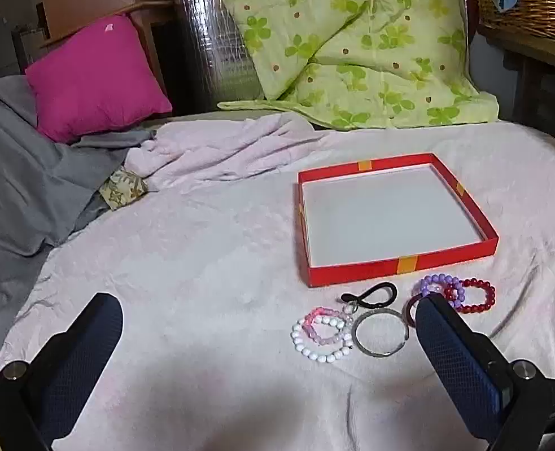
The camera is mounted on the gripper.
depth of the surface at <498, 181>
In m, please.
0.554

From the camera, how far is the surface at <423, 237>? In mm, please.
467

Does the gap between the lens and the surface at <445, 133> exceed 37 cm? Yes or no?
yes

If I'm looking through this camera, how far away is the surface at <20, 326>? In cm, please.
43.8

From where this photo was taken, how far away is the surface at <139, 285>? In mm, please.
488

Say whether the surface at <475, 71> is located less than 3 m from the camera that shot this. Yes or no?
yes

